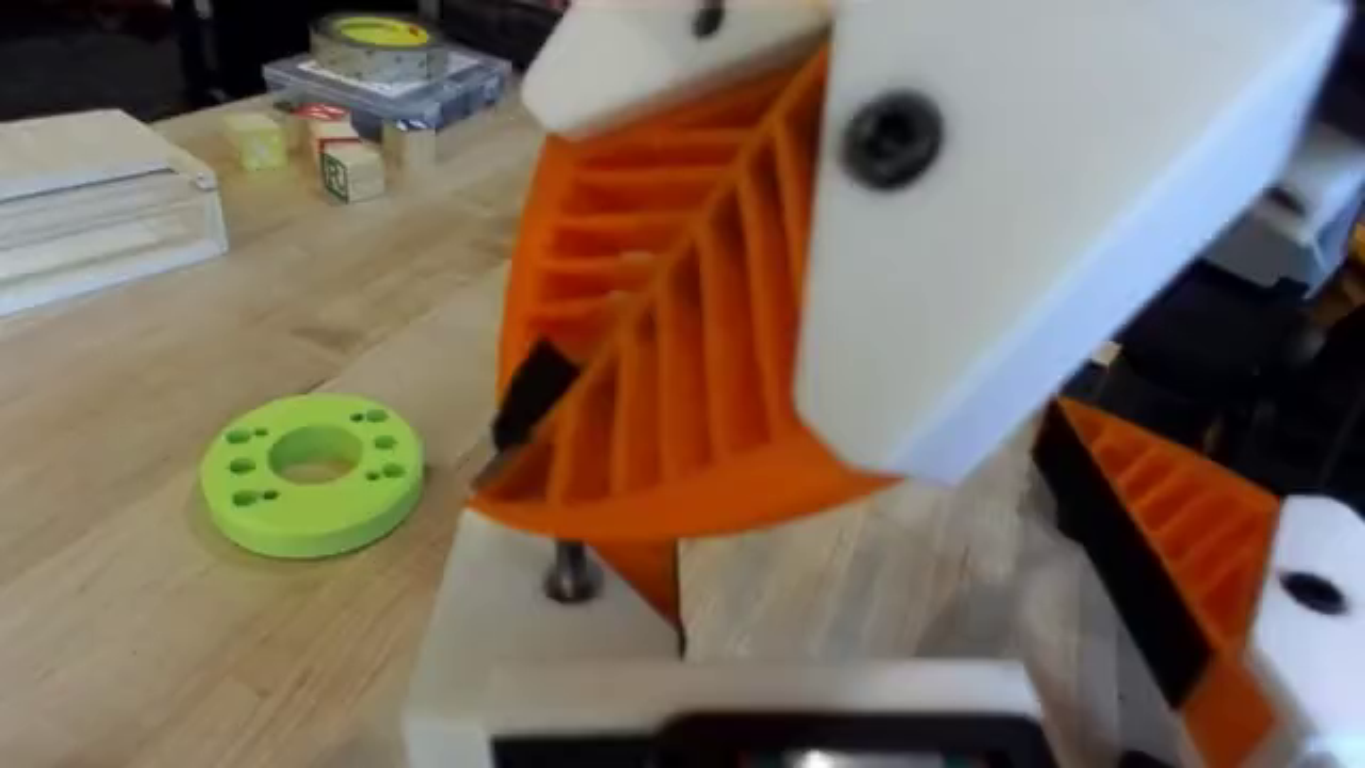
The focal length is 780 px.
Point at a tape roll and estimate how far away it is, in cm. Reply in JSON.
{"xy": [376, 45], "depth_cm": 64.9}
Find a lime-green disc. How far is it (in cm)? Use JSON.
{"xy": [310, 470], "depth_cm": 35.4}
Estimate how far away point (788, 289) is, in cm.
10.5
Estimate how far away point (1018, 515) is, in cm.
42.9
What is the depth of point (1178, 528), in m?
0.178
